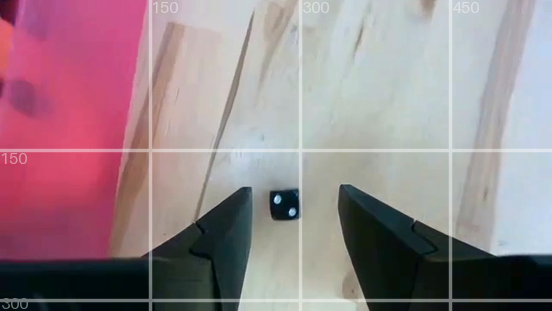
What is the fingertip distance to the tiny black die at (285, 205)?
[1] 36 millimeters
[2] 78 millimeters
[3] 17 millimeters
3
